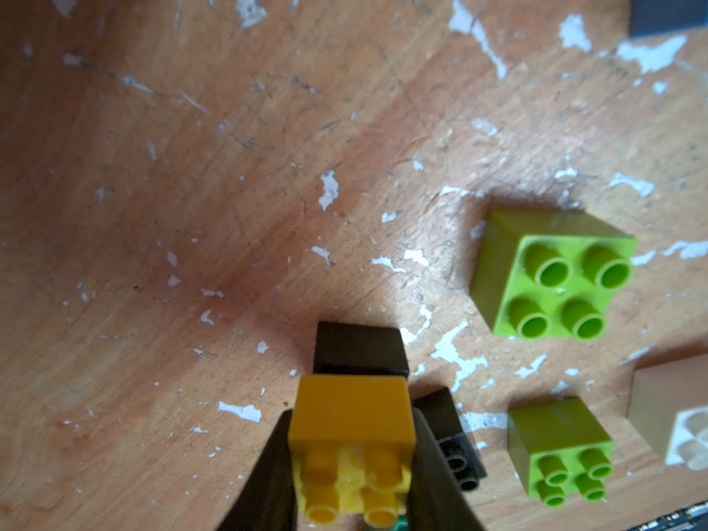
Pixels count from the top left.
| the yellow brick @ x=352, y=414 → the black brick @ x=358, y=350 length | 2.5 cm |
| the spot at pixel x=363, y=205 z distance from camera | 9.2 cm |
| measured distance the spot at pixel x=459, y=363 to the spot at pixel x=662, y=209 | 8.2 cm |
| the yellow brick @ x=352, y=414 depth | 7.8 cm |
